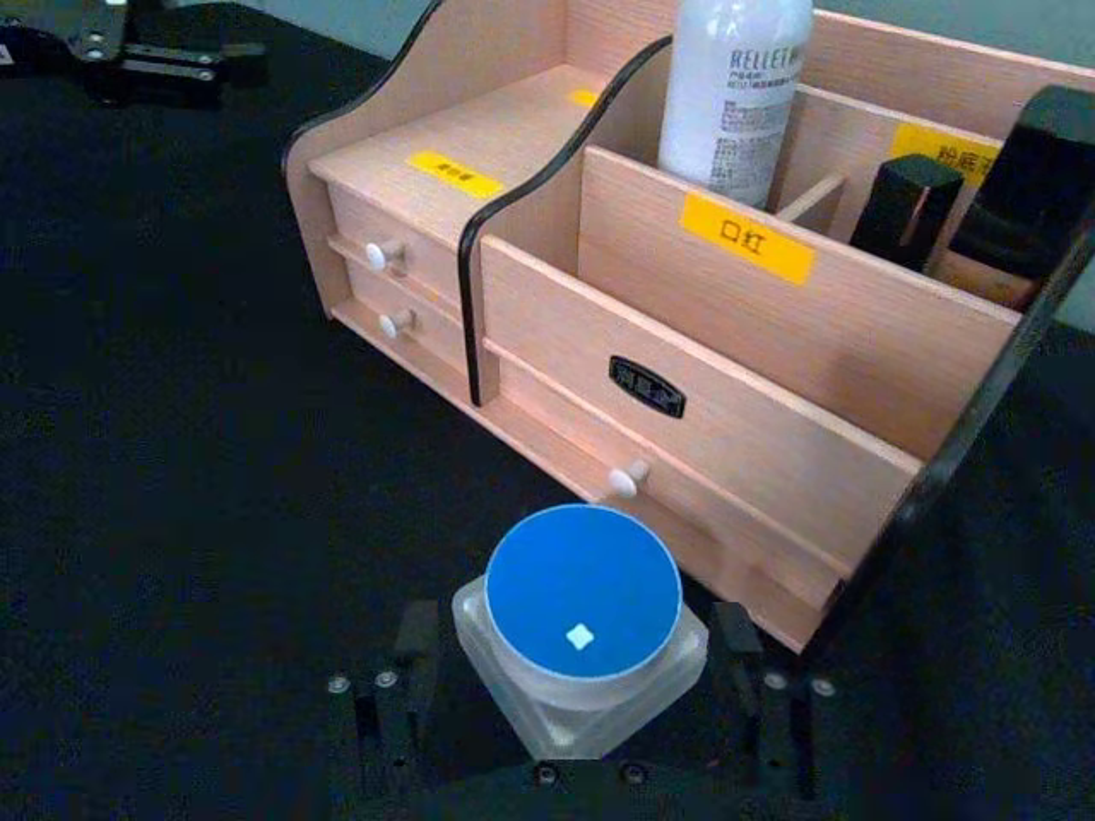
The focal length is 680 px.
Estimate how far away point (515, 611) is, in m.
0.178
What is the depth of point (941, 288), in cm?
19.5
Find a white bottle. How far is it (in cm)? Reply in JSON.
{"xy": [736, 77], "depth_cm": 21.7}
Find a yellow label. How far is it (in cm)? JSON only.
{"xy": [748, 236], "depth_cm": 22.8}
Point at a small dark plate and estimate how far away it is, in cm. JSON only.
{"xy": [649, 387], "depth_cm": 21.7}
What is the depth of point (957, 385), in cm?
20.5
